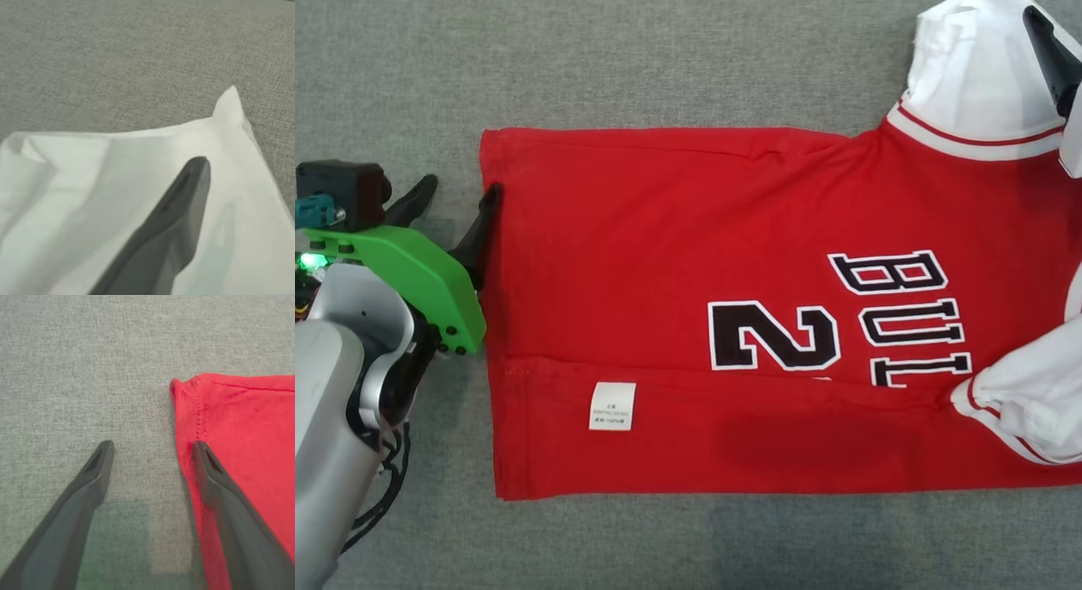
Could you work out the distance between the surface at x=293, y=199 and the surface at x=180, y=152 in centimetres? 5.4 cm
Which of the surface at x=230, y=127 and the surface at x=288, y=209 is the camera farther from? The surface at x=230, y=127
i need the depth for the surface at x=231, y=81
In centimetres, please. 17.5 cm
